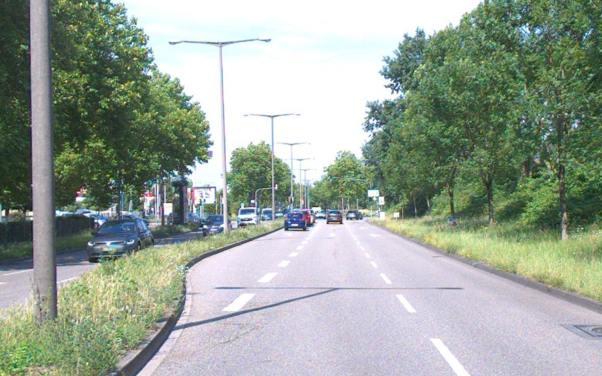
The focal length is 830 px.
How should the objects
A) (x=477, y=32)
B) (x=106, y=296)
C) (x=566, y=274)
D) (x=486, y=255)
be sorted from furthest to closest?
1. (x=477, y=32)
2. (x=486, y=255)
3. (x=566, y=274)
4. (x=106, y=296)

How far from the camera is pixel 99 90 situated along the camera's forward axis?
41.0 metres

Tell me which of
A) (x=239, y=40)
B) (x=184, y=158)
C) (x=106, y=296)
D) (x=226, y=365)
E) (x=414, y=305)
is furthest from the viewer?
(x=184, y=158)

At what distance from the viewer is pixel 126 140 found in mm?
45120

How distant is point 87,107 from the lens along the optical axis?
41.0 meters

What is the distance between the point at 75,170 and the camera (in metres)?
60.5

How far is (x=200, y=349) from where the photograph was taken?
371 inches

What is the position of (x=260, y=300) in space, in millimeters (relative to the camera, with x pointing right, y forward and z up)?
(-724, 14902, -1926)

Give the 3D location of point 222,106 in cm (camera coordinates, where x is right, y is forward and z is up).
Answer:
(-403, 4328, 400)

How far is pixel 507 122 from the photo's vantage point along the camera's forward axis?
32335 mm

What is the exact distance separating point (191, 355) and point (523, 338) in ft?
13.7

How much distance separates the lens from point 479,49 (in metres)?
31.3

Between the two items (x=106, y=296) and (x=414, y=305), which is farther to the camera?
(x=414, y=305)

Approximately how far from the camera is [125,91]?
4118cm

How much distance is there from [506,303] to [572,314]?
180 cm

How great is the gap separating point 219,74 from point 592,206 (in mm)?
19909

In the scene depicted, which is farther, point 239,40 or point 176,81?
point 176,81

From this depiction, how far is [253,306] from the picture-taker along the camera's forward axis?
551 inches

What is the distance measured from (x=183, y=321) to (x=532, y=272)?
9738mm

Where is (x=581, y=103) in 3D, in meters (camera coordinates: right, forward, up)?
(6.00, 17.41, 1.73)

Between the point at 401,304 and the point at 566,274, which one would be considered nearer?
the point at 401,304

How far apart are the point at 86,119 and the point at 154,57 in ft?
15.6

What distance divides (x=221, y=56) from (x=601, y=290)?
32097 mm
